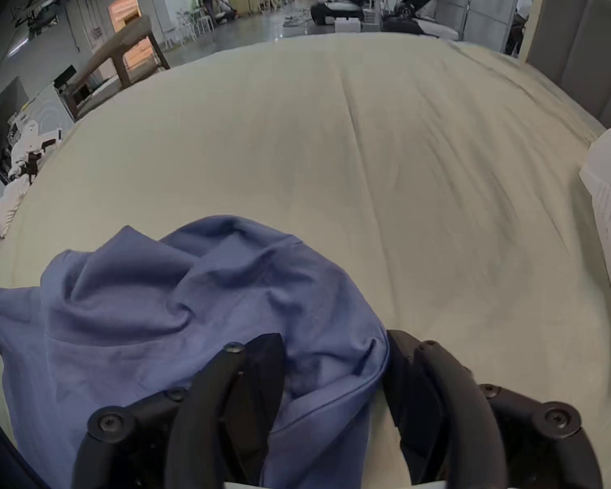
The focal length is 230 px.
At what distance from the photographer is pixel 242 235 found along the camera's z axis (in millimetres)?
137

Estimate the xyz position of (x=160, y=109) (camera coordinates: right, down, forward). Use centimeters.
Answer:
(-21.9, -19.0, 26.1)

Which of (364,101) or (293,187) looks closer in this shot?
(293,187)

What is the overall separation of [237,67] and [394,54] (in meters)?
0.25

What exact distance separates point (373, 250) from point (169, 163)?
190 millimetres

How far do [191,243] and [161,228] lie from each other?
0.099 ft

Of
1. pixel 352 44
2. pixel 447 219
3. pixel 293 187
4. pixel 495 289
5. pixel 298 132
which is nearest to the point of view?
pixel 495 289

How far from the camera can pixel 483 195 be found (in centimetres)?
12.4

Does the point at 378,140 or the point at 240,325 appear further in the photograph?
the point at 378,140

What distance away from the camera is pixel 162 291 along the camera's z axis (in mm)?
136

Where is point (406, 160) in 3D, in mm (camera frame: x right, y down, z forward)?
(70, -60, 146)

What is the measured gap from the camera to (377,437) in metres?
0.09

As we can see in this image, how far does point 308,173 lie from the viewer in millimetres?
150

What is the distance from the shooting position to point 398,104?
18.3 cm

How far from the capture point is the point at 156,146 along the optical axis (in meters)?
0.20

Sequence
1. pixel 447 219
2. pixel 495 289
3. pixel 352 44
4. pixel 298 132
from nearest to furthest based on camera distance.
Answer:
pixel 495 289 → pixel 447 219 → pixel 298 132 → pixel 352 44

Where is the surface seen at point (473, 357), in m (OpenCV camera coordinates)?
(0.079, 0.057, 0.083)

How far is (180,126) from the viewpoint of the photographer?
0.22 metres

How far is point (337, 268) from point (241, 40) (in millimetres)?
3930

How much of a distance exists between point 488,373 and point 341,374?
0.07 m

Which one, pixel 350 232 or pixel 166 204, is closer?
pixel 350 232

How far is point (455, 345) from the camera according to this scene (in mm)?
88

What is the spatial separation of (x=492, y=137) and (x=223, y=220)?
23.7cm
